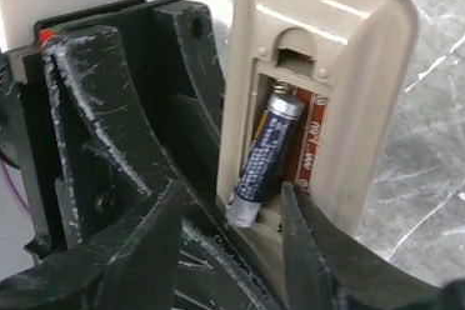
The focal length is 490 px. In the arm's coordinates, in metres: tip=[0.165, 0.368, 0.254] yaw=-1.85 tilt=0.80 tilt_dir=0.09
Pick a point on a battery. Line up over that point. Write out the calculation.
Battery: at (283, 110)
Where the gripper would land: (231, 191)
Offset right in the image ≈ 0.019 m
Offset up in the image ≈ 0.026 m
Image right, in the arm's axes = (cos(yaw), sin(yaw)) = (cos(-1.85), sin(-1.85)) = (-0.276, -0.961)
Image up, in the arm's axes = (-sin(yaw), cos(yaw)) = (0.961, -0.276)
Move = offset right × image right + offset up × image up = 0.019 × (-0.276, -0.961) + 0.026 × (0.961, -0.276) = (0.020, -0.025) m
New position = tip + move = (0.165, 0.368) + (0.020, -0.025) = (0.185, 0.343) m
Length of the move = √(0.020² + (-0.025)²) = 0.032 m
Lined up before moving (within 0.02 m)? 0.032 ≥ 0.02, so no
